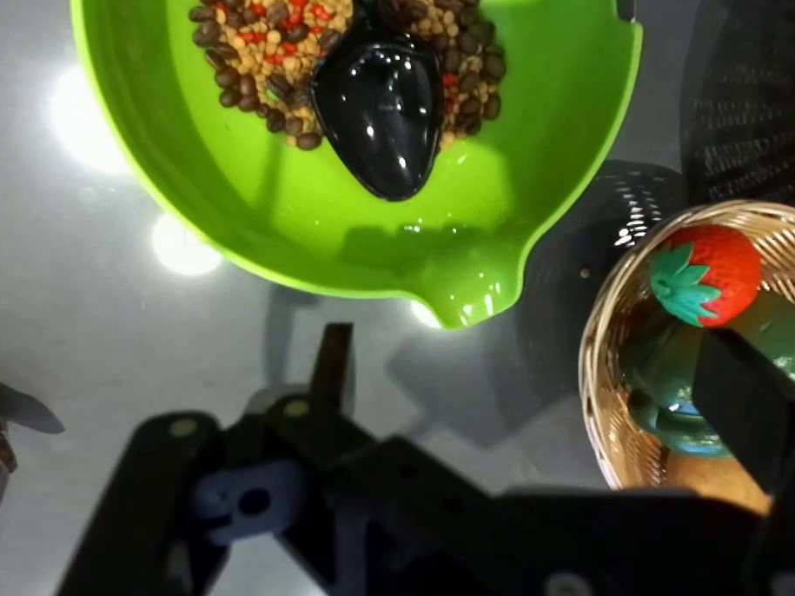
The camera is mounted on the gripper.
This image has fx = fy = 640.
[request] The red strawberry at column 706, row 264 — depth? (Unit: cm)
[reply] approximately 27.0 cm
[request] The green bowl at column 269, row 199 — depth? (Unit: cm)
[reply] approximately 27.6 cm
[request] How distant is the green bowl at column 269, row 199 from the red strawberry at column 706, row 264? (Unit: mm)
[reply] approximately 189 mm
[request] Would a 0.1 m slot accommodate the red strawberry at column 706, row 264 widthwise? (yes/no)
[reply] yes
